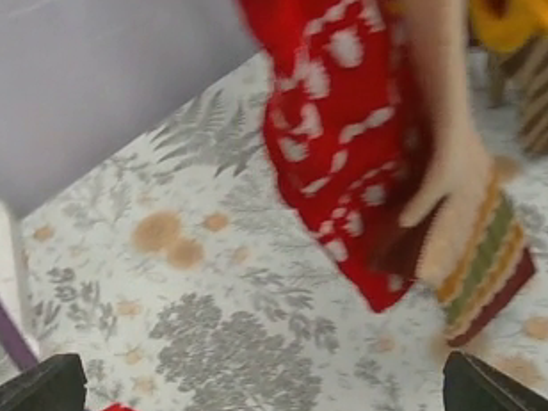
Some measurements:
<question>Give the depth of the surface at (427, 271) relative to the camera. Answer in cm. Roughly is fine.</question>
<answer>Maybe 33 centimetres.</answer>
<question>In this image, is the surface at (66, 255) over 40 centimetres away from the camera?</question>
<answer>Yes</answer>
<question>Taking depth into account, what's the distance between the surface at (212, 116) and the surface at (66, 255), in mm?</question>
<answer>Straight line: 192 millimetres.</answer>
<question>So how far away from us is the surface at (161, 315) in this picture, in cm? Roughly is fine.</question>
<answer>The camera is 56 centimetres from the surface at (161, 315).</answer>
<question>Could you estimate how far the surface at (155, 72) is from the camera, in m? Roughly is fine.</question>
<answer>0.71 metres.</answer>
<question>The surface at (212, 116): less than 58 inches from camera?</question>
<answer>Yes</answer>
